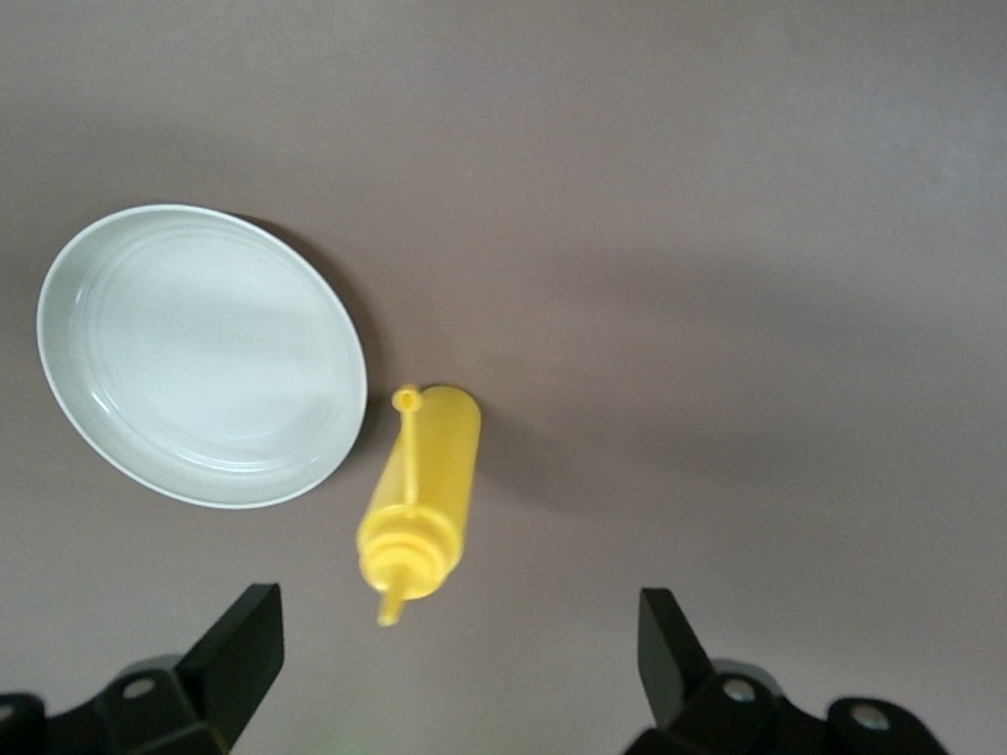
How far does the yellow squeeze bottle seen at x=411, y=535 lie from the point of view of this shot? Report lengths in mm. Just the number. 262
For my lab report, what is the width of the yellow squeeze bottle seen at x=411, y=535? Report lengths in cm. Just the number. 4.6
